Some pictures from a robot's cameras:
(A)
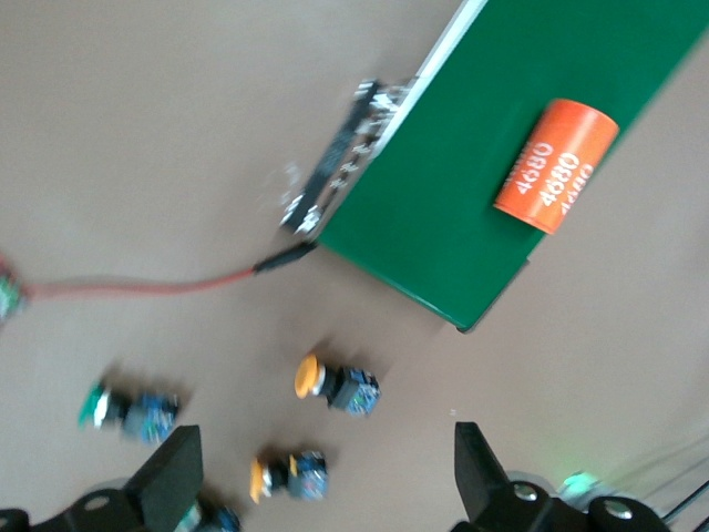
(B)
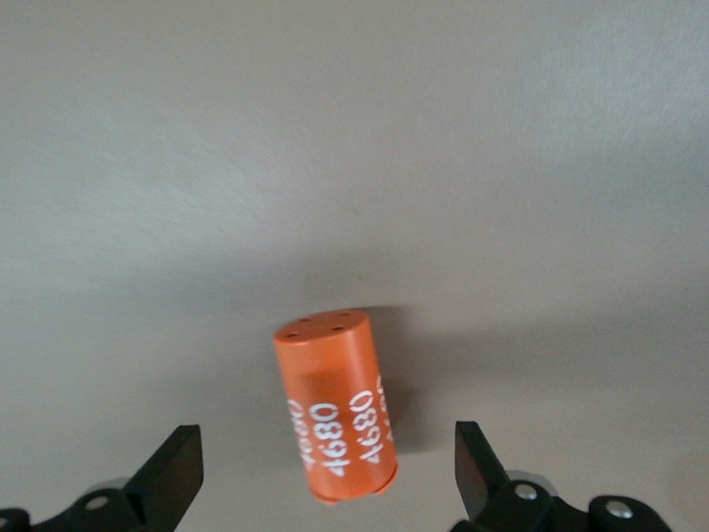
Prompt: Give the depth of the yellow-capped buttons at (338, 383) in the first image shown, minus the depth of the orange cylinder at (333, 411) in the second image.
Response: 22.4 centimetres.

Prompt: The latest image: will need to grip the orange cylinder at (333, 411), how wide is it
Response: Roughly 4.4 centimetres.

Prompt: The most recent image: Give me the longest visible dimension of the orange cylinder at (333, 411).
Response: Roughly 8.7 centimetres.

